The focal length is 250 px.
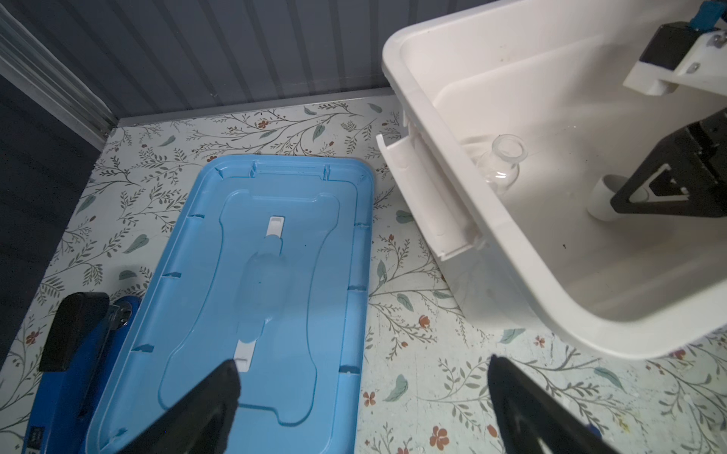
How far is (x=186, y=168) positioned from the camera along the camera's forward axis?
0.381m

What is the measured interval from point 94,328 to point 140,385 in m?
0.068

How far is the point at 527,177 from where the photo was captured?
335mm

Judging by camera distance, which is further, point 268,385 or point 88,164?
point 88,164

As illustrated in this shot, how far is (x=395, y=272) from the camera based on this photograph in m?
0.296

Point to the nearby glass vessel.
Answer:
(502, 165)

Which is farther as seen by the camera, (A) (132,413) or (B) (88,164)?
(B) (88,164)

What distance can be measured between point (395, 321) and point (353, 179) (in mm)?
180

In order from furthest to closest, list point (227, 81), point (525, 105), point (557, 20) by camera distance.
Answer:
point (227, 81) → point (525, 105) → point (557, 20)

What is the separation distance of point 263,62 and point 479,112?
0.341 metres

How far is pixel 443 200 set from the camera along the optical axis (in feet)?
0.528

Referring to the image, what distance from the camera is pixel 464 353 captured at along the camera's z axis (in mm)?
256

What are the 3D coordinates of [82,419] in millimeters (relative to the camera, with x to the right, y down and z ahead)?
(-263, 168, 238)

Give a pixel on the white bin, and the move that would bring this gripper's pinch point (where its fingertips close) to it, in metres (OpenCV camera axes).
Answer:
(395, 64), offset (0.023, -0.161, 0.090)

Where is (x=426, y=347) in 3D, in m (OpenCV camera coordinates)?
(0.064, 0.115, 0.261)

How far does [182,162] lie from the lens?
387 millimetres

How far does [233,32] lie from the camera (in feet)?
1.217

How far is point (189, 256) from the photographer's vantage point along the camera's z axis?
314 mm

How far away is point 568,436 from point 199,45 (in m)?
0.528
